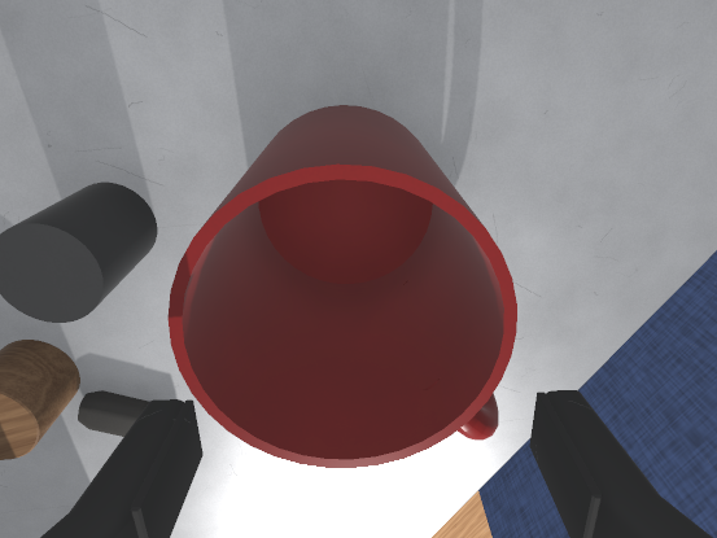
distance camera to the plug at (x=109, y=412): 0.242 meters
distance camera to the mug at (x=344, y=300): 0.214 meters
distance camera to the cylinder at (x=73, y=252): 0.168 meters
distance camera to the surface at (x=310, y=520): 0.292 meters
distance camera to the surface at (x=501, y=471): 0.761 meters
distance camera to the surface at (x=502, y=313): 0.116 meters
